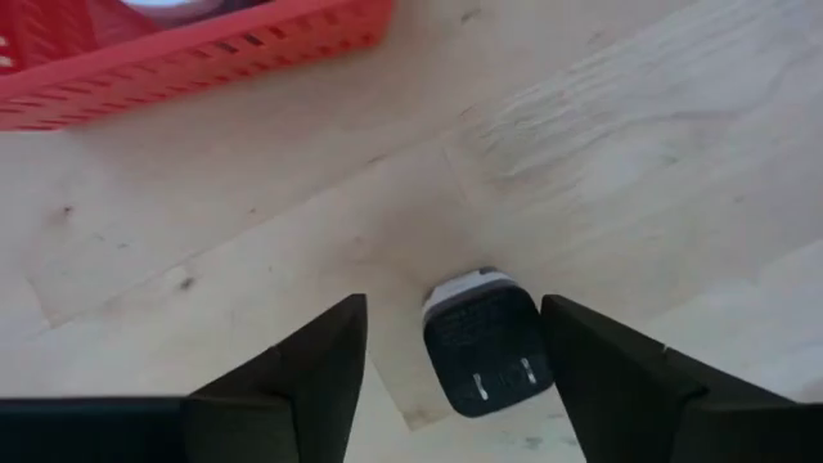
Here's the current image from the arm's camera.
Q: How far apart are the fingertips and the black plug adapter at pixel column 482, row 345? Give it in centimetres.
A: 1.3
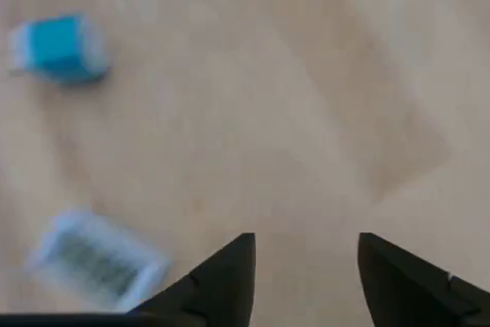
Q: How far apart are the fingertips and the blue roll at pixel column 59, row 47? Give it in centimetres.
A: 17.1
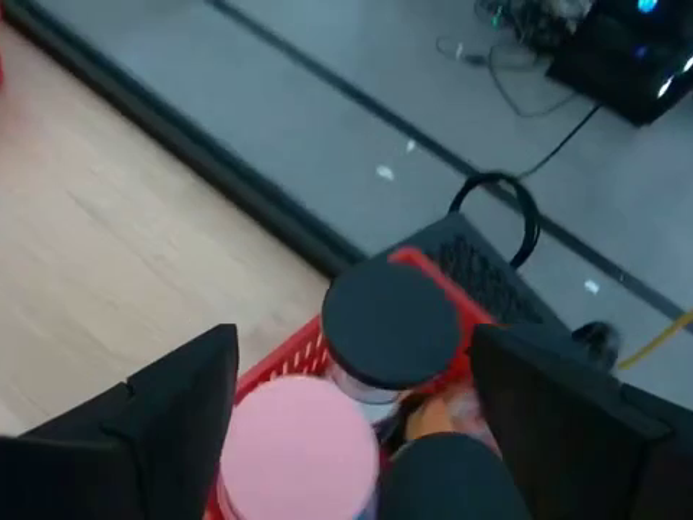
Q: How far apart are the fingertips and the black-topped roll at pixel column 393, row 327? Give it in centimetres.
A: 5.0
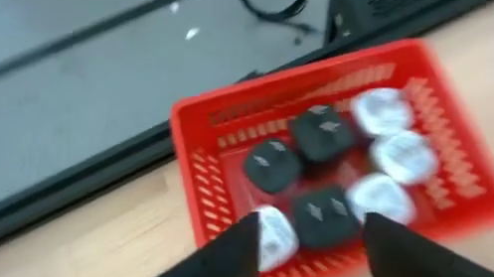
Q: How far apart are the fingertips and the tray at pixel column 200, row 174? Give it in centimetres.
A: 8.3
